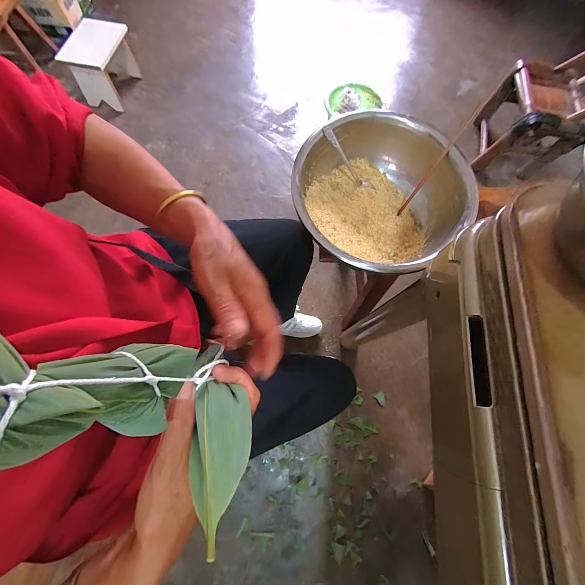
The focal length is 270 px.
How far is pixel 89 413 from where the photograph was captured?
0.371 ft

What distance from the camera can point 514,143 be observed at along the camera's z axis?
116.5 centimetres

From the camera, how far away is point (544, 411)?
0.670ft

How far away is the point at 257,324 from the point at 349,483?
84.6 centimetres

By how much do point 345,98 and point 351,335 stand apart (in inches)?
38.15

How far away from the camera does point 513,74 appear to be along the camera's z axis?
1.16 m

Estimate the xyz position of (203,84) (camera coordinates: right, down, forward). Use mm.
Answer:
(-468, -1100, 1420)

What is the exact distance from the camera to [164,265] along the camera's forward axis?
0.36 meters

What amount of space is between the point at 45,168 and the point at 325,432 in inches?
36.02

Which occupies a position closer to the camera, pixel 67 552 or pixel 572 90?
pixel 67 552

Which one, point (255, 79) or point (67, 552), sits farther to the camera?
point (255, 79)

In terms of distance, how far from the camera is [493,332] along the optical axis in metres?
0.26

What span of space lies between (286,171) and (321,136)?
79.0 cm

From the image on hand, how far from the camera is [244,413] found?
18.9 centimetres

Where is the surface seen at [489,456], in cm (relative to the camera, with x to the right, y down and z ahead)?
(17.7, 14.7, 24.1)

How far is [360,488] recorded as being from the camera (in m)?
0.83

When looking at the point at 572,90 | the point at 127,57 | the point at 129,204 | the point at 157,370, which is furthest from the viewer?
the point at 127,57

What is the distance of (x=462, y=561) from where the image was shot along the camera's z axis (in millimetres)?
746

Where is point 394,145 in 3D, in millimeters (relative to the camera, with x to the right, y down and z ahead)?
(213, -308, 564)

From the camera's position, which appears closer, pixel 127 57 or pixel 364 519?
pixel 364 519

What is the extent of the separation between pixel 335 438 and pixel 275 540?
326 millimetres

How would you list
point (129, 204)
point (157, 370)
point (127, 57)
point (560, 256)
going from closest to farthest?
1. point (157, 370)
2. point (560, 256)
3. point (129, 204)
4. point (127, 57)

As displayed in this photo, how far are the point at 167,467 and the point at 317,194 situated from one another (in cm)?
51.1
